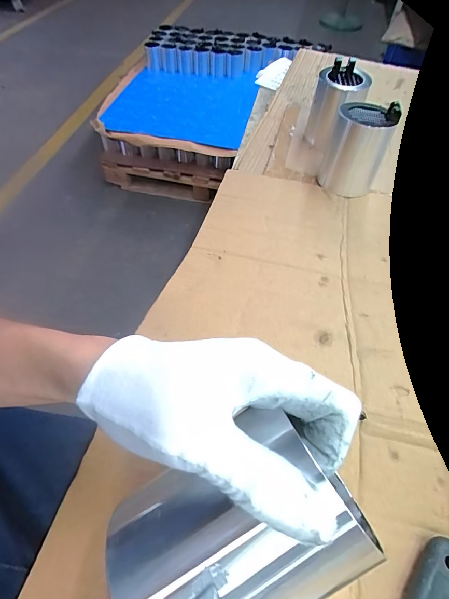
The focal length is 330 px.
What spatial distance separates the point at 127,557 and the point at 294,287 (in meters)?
0.300

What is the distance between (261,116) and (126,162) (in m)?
1.130

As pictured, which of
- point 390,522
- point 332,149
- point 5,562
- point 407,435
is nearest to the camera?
point 390,522

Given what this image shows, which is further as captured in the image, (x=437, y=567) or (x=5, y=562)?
(x=5, y=562)

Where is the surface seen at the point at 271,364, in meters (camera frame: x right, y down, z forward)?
(0.021, 0.030, 0.151)

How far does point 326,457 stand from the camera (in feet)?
0.452

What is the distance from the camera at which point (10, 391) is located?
0.201 metres

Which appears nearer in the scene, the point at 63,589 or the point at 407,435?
the point at 63,589

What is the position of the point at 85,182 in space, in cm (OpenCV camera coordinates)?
(-70.7, -59.6, 168.9)

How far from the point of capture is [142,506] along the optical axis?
0.173 metres

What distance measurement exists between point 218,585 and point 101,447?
15.7 centimetres

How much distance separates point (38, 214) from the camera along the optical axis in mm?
1652

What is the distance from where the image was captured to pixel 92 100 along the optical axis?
7.389 ft

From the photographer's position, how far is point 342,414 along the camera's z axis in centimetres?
13.7

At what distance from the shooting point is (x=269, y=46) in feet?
6.123

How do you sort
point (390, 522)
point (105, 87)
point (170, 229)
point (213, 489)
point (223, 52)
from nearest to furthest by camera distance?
point (213, 489), point (390, 522), point (170, 229), point (223, 52), point (105, 87)

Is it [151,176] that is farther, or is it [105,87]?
[105,87]

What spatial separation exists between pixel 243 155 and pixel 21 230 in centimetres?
141.5

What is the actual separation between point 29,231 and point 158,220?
0.628m

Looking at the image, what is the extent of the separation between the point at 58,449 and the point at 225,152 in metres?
1.394

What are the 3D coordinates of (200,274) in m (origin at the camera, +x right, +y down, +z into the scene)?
(-0.029, -0.030, 0.399)

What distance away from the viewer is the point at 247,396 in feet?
0.488

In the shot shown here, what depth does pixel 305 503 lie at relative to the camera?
12.5 centimetres
